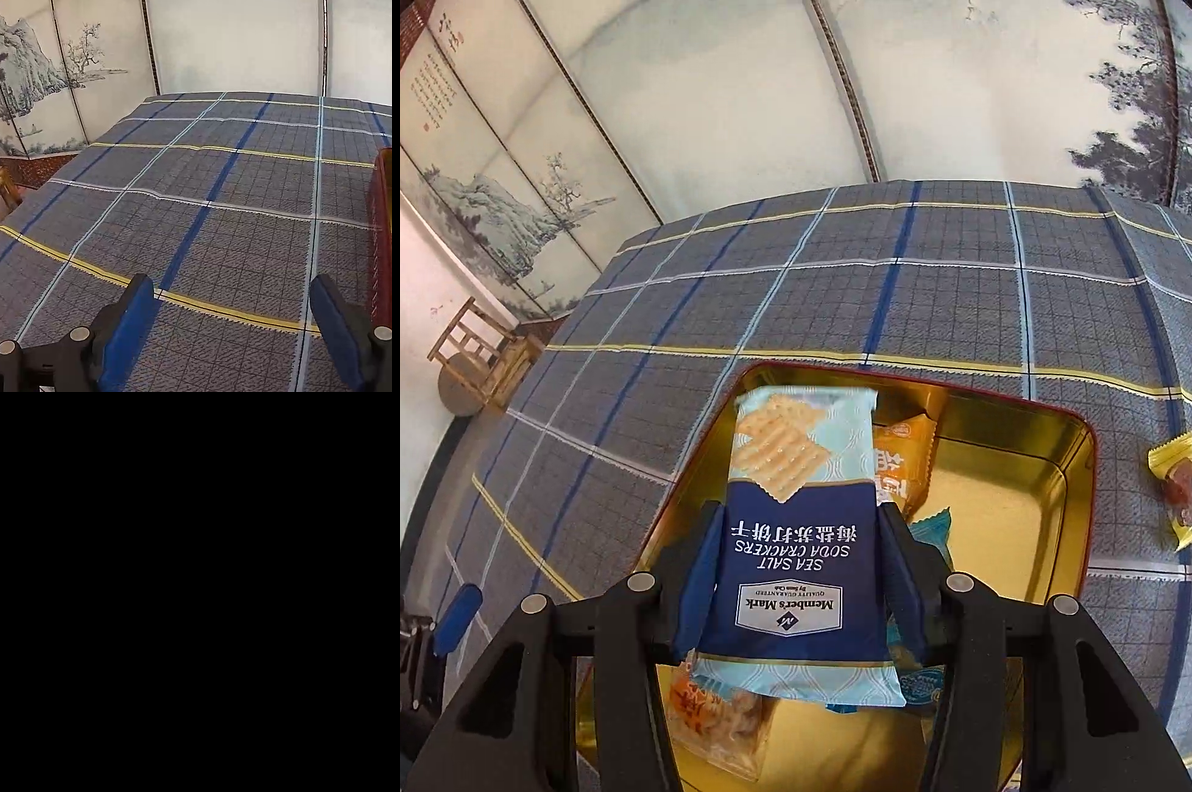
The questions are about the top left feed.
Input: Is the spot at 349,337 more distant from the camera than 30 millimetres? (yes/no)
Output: yes
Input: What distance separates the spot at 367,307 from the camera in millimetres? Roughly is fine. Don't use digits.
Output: one hundred forty-nine millimetres
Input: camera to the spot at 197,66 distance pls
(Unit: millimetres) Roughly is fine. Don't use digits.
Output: seven hundred thirty-three millimetres
